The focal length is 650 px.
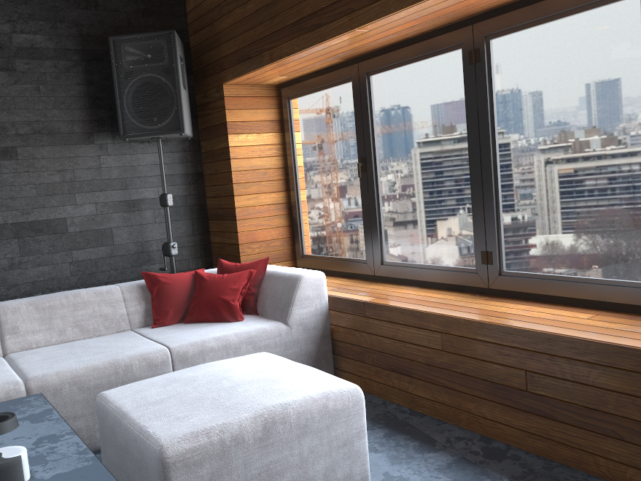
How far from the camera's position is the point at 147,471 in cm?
209

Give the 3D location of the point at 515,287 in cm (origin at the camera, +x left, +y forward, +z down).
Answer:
(-97, 323, 23)

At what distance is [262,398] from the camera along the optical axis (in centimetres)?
230

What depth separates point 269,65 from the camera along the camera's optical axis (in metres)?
4.09

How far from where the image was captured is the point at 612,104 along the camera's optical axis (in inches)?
107

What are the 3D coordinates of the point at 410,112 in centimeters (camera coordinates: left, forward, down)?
(-52, 374, -74)

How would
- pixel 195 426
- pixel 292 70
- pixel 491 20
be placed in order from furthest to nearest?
pixel 292 70
pixel 491 20
pixel 195 426

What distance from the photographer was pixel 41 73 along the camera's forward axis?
4444 millimetres

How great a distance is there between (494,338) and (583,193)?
76cm

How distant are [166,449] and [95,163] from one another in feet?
10.3

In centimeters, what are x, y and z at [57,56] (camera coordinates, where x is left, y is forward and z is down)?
(182, 449, -127)

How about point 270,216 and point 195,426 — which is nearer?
point 195,426

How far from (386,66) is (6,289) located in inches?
114

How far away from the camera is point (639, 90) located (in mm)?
2610

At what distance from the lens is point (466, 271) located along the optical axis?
3.51 m

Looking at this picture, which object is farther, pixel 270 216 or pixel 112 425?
pixel 270 216

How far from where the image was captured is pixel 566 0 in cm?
281

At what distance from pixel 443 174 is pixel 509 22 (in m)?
0.86

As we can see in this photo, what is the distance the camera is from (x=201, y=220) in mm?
5115

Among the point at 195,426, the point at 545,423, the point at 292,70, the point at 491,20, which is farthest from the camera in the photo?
the point at 292,70

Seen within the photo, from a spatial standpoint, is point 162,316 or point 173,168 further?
point 173,168

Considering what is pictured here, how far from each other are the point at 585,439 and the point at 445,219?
1.48 m

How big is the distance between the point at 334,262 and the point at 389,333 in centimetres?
124
